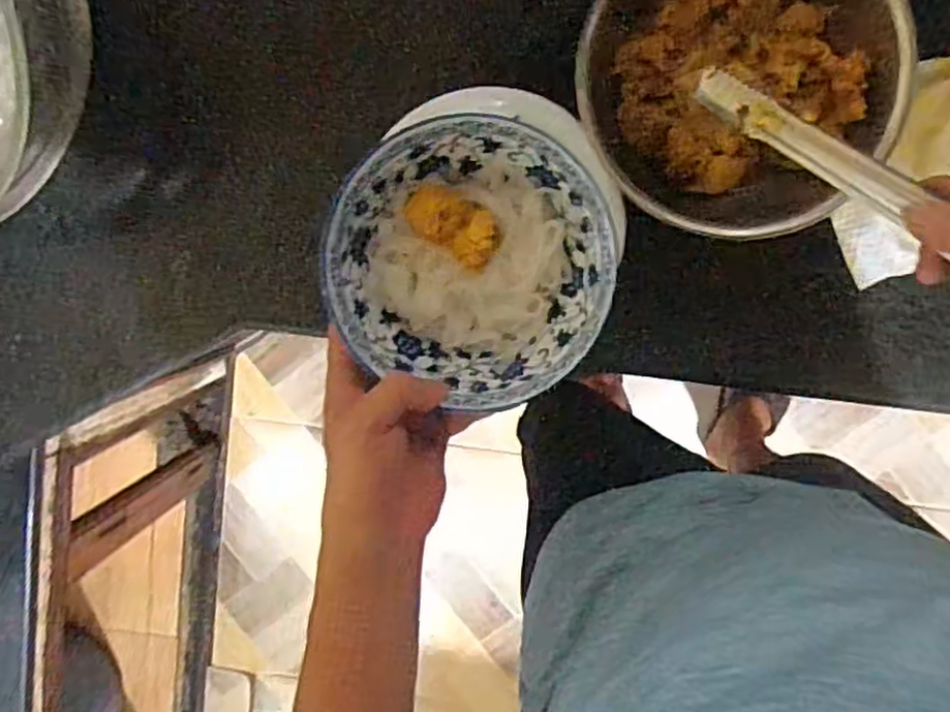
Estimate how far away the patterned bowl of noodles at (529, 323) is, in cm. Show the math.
Edge pixels: (319, 259), (621, 259)
Physical size ≈ 18.6 cm
Size in the image = 621 - 319 = 302 px
Focal length ≈ 720 px
Distance = focal length × physical size / size in the image = 720 × 18.6 / 302 = 44.3 cm
